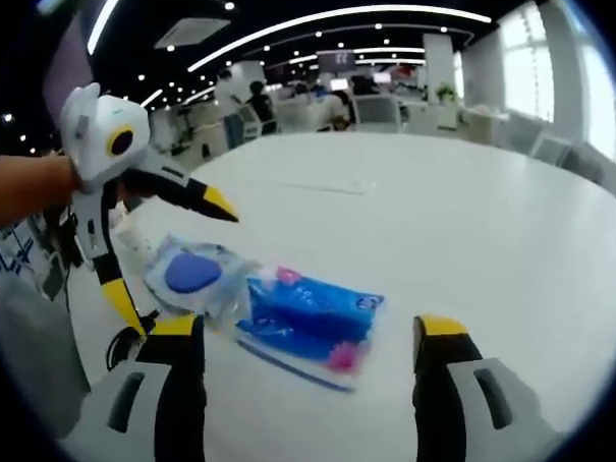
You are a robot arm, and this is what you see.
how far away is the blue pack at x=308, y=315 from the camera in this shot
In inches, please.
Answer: approx. 7.1 in
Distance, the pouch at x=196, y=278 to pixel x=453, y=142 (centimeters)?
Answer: approx. 95.0 cm
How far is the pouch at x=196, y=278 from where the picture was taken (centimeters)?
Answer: approx. 26.8 cm
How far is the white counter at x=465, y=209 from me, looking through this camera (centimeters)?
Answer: approx. 32.0 cm
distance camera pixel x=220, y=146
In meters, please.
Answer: approx. 4.138 m
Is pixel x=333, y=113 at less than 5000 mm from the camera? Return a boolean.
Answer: true
